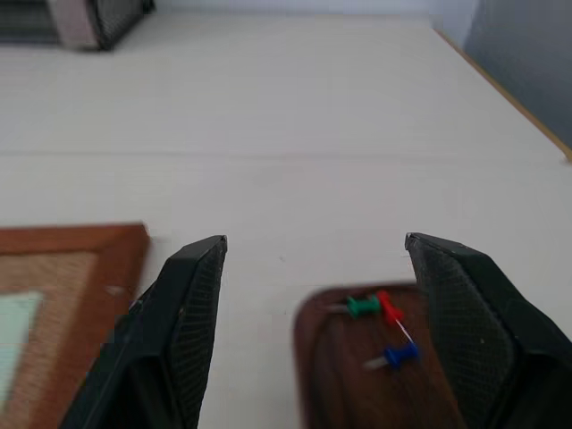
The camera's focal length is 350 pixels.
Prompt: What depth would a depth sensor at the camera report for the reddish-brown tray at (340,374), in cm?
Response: Measured from the camera, the reddish-brown tray at (340,374) is 14.4 centimetres away.

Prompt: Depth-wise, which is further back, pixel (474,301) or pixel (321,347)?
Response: Of pixel (474,301) and pixel (321,347), the one farther from the camera is pixel (321,347).

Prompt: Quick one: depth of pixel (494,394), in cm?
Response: The depth of pixel (494,394) is 6.3 centimetres.

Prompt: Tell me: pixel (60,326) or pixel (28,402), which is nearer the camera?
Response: The nearer to the camera, of pixel (60,326) and pixel (28,402), is pixel (28,402).

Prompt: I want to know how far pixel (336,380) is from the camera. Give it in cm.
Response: Pixel (336,380) lies at roughly 14.2 centimetres from the camera.

